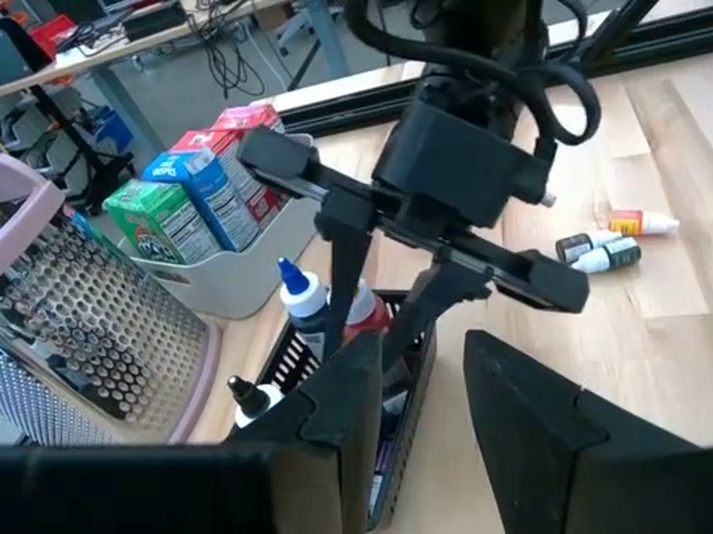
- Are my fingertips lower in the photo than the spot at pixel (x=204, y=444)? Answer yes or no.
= No.
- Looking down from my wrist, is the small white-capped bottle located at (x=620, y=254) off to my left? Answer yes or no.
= No.
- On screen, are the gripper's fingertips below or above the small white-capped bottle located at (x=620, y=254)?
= Below.
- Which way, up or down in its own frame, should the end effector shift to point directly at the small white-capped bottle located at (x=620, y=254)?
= down
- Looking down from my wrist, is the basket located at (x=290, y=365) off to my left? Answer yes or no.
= Yes.
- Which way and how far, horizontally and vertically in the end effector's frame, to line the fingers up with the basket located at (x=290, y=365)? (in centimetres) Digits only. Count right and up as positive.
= -7.7, -12.9
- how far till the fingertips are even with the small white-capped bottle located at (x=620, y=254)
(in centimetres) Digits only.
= 24.1
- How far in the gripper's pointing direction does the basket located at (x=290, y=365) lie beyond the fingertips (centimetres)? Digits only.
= 21.1
